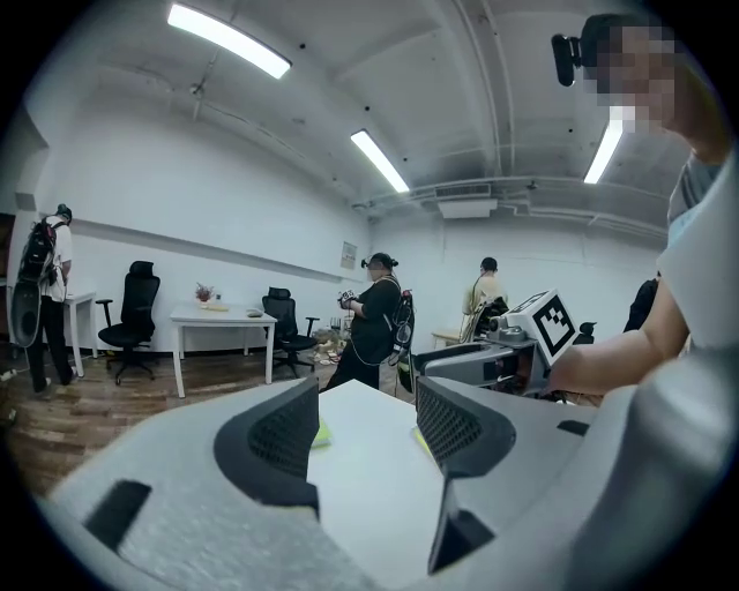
**What depth would a depth sensor at the camera report for the surface at <289, 301>, in m? Roughly is fine. Leave out the unit.**
2.5

**What is the distance between the camera and the surface at <330, 230>, in m? Roughly is fine. Leave out the unit.**
3.3

**checking depth order, the surface at <465, 162> or the surface at <524, 365> nearer the camera?**
surface at <524, 365>

